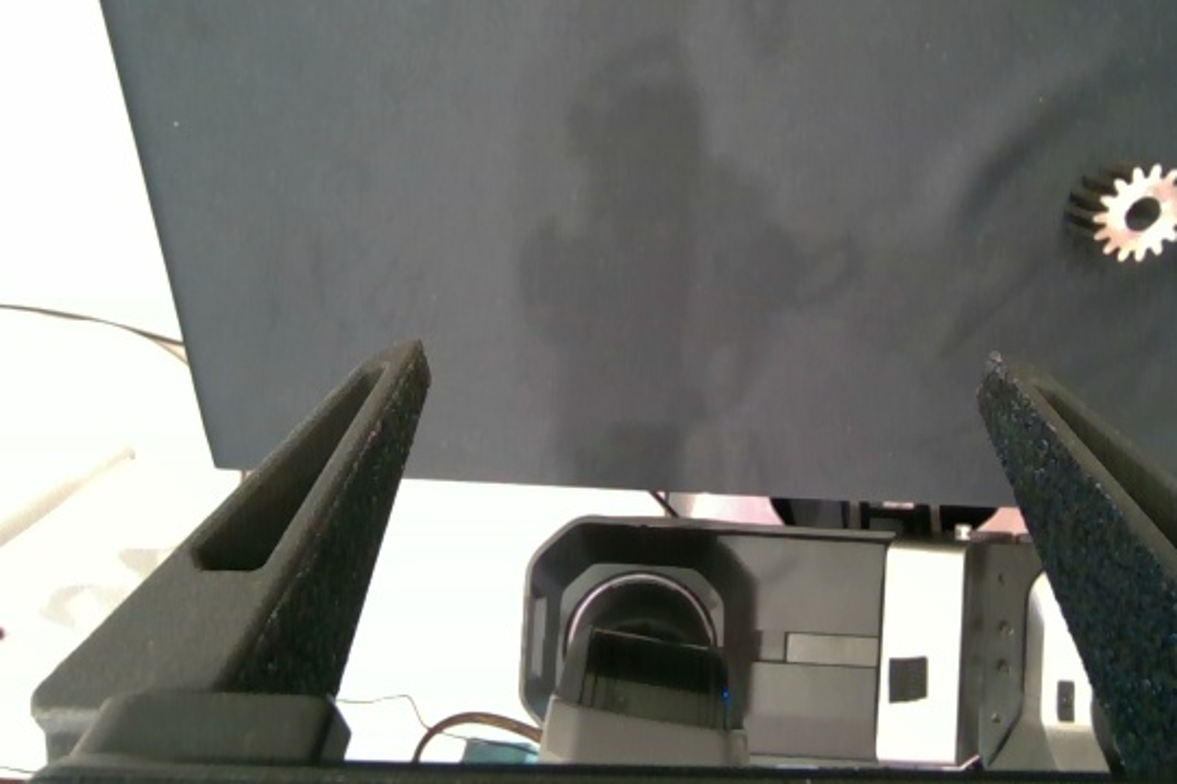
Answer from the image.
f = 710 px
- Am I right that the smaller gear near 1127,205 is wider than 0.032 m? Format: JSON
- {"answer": true}
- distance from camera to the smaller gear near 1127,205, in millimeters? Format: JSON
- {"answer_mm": 310}
